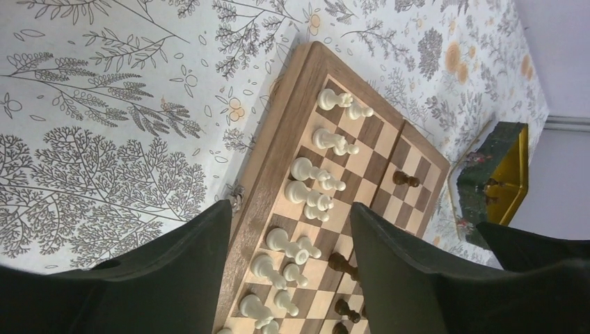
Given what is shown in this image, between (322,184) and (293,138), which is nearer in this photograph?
(293,138)

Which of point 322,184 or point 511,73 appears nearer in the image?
point 322,184

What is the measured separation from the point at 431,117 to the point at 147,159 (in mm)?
362

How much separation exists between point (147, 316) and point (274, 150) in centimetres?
17.8

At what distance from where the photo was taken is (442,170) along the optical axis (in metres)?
0.41

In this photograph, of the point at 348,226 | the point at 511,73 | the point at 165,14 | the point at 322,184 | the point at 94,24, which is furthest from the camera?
the point at 511,73

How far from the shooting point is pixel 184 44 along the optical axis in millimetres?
202

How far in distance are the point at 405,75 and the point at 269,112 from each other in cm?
19.9

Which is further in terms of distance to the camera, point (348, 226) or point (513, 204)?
point (513, 204)

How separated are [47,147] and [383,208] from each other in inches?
11.87

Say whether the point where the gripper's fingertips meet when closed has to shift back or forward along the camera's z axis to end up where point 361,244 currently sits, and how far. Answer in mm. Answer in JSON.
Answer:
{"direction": "back", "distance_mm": 24}

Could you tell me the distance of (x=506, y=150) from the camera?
46.8 centimetres

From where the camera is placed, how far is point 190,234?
0.10 m

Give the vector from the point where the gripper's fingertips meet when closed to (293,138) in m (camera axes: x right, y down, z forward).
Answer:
(0.000, -0.045, 0.094)

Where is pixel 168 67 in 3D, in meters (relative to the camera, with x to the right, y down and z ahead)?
(-0.086, -0.069, 0.199)

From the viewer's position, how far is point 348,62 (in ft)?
0.97

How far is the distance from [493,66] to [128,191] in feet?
1.87

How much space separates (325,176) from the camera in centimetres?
22.5

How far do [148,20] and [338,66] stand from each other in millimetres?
147

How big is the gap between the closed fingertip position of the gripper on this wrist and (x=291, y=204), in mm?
108

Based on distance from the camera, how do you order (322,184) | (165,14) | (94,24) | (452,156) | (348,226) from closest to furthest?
1. (94,24)
2. (165,14)
3. (322,184)
4. (348,226)
5. (452,156)

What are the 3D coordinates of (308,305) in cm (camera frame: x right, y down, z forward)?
(1.2, 13.4, 29.7)

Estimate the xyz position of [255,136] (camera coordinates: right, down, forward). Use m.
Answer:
(-0.034, -0.029, 0.250)

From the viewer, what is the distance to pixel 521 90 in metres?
0.60

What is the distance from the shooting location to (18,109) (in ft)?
0.52

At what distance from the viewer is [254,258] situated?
0.803 feet

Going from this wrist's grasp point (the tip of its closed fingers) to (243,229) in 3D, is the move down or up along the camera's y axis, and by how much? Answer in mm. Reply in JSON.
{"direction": "down", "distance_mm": 28}
